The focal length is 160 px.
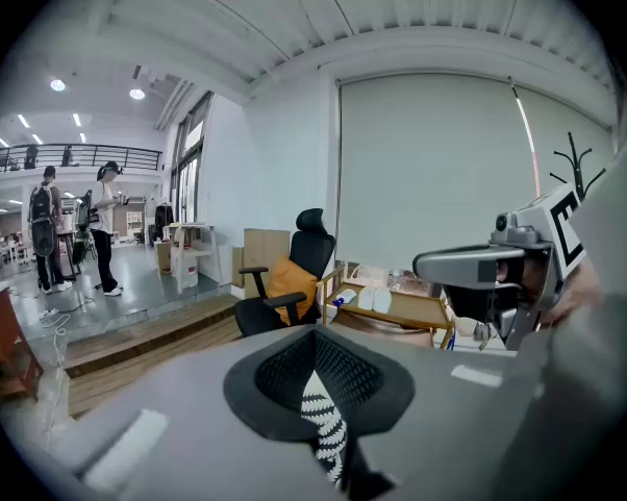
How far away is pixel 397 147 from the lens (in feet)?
3.44

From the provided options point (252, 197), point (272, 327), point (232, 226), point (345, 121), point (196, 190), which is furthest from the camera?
point (196, 190)

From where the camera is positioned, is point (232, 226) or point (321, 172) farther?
point (232, 226)

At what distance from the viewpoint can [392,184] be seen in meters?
1.12

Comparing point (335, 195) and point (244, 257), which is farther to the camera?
point (244, 257)

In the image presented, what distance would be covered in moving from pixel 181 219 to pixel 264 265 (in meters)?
3.74

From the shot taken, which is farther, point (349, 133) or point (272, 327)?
point (349, 133)

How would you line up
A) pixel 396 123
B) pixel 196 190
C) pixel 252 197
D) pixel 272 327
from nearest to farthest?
1. pixel 272 327
2. pixel 396 123
3. pixel 252 197
4. pixel 196 190

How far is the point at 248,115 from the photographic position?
1.53 m

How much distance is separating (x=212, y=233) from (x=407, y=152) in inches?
81.13

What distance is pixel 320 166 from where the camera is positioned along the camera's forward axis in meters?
1.18

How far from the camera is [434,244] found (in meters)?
1.02

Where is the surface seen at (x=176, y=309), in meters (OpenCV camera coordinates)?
(-1.363, 0.593, 1.220)

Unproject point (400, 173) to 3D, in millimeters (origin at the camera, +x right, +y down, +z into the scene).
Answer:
(686, -610, 1074)

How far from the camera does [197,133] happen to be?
283.1 cm

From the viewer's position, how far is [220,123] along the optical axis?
6.063 ft

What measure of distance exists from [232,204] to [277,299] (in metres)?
1.54

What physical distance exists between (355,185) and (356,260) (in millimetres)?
648

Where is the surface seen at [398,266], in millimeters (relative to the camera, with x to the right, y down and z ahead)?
(684, 127, 1173)

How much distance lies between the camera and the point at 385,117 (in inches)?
41.00

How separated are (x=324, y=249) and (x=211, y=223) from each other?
1.93 meters

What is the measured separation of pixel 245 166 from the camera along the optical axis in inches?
63.86

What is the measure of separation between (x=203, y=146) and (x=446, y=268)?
3.44 metres
